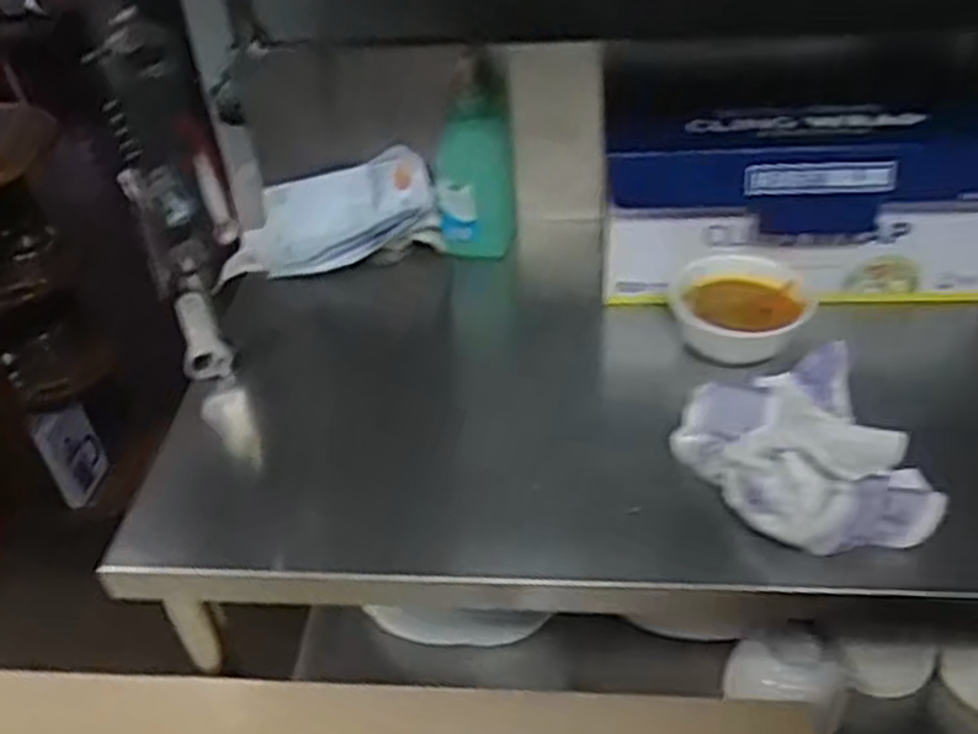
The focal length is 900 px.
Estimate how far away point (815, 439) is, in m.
0.65
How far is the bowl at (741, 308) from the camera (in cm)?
77.9
